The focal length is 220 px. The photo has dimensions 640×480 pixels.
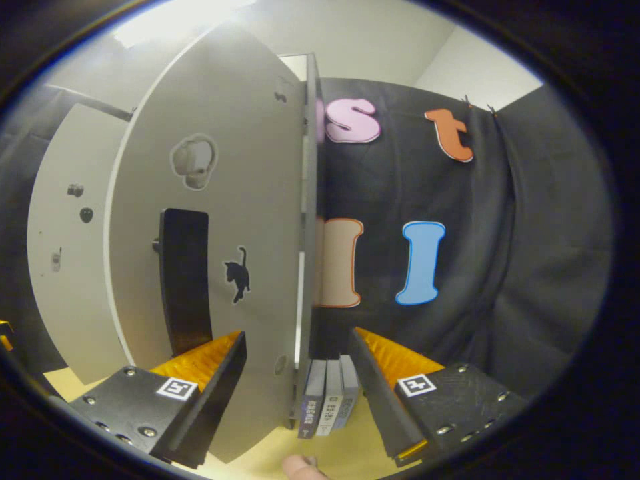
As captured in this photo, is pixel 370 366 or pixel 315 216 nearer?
pixel 370 366

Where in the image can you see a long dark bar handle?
(186,280)

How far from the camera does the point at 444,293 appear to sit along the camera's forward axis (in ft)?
2.11

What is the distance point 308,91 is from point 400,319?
30.39 inches

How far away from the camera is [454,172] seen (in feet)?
2.06

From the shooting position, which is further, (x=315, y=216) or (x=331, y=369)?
(x=331, y=369)

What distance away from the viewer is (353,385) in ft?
1.16

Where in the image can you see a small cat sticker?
(236,274)

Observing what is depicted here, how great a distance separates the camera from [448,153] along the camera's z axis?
626 mm

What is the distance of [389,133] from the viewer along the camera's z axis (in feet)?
2.09

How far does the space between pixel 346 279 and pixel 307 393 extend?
411mm

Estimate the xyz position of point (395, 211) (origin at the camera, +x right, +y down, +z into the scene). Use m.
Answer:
(0.242, -0.104, 0.644)

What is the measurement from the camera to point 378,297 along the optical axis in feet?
2.16

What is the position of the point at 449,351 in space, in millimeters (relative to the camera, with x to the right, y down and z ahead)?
(554, 507, 647)

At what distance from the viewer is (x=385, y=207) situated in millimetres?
645

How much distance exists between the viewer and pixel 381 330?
66.5 cm

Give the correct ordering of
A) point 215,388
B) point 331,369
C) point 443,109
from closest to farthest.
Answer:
1. point 215,388
2. point 331,369
3. point 443,109

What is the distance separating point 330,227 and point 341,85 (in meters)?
0.66

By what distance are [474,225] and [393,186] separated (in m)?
0.35
